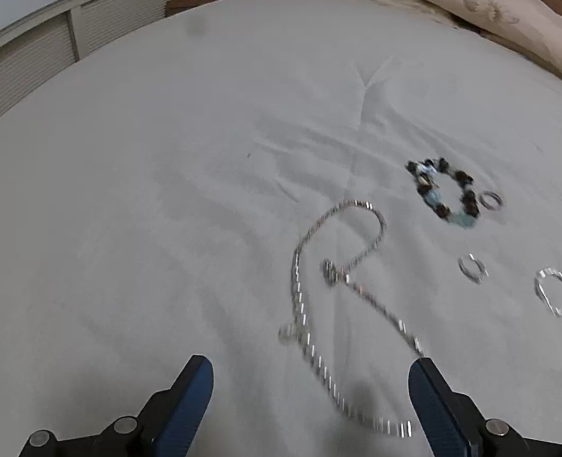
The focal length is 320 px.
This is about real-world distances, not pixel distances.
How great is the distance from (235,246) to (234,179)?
0.058m

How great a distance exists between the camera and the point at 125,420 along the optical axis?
0.226ft

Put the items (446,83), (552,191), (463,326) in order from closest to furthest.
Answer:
(463,326) < (552,191) < (446,83)

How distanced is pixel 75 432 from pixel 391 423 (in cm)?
15.0

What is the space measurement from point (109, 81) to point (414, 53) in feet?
1.614

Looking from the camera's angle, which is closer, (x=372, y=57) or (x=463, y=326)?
(x=463, y=326)

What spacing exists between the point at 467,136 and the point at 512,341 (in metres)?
0.228

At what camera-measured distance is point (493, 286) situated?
0.168 meters

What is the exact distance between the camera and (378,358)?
0.139 meters

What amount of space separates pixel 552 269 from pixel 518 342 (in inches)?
3.36

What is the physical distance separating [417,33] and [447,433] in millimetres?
829

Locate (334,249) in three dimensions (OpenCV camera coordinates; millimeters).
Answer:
(30, 12, 181)

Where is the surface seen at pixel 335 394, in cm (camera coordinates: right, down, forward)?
(2.3, 7.3, 12.7)

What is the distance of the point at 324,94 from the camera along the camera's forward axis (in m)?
0.315

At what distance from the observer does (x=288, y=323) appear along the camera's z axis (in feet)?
0.492

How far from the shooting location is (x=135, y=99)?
1.026ft

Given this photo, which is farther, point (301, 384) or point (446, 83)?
point (446, 83)

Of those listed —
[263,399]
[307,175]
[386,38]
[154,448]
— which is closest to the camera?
[154,448]

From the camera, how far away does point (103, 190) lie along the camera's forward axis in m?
0.213

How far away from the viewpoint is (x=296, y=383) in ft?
0.428

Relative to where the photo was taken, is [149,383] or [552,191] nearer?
[149,383]

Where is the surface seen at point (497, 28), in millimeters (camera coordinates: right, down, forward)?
(723, -755, 783)

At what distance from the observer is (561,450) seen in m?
0.046
